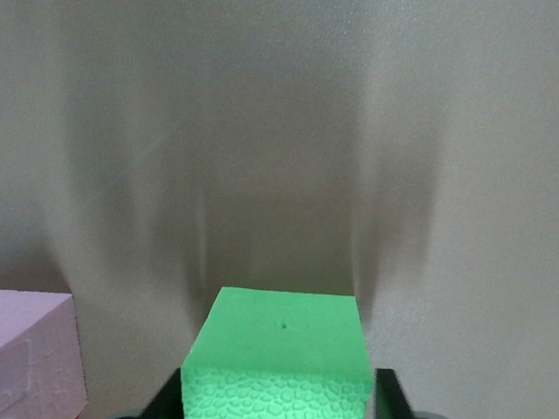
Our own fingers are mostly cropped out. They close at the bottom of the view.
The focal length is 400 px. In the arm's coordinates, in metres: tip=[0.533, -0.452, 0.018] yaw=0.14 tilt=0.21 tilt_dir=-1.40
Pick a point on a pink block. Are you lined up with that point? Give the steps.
Pink block: at (33, 388)
Where the gripper would land: (284, 399)
Error right in the picture ≈ -0.098 m
Error up in the picture ≈ 0.012 m
Picture right, in the arm's axes = (cos(yaw), sin(yaw)) = (cos(0.14), sin(0.14)) = (0.990, 0.140)
Picture up, in the arm's axes = (-sin(yaw), cos(yaw)) = (-0.140, 0.990)
Move = error right × picture right + error up × picture up = -0.098 × (0.990, 0.140) + 0.012 × (-0.140, 0.990) = (-0.099, -0.002) m
New position = tip + move = (0.533, -0.452) + (-0.099, -0.002) = (0.434, -0.454) m
Length of the move = √((-0.099)² + (-0.002)²) = 0.099 m
Lined up (within 0.02 m)? 0.099 ≥ 0.02, so no
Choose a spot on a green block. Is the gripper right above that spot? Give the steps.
Green block: at (278, 375)
Where the gripper would land: (284, 399)
Error right in the picture ≈ 0.001 m
Error up in the picture ≈ 0.032 m
Picture right, in the arm's axes = (cos(yaw), sin(yaw)) = (cos(0.14), sin(0.14)) = (0.990, 0.140)
Picture up, in the arm's axes = (-sin(yaw), cos(yaw)) = (-0.140, 0.990)
Move = error right × picture right + error up × picture up = 0.001 × (0.990, 0.140) + 0.032 × (-0.140, 0.990) = (-0.003, 0.032) m
New position = tip + move = (0.533, -0.452) + (-0.003, 0.032) = (0.530, -0.420) m
Length of the move = √((-0.003)² + 0.032²) = 0.032 m
Lined up (within 0.02 m)? 0.032 ≥ 0.02, so no
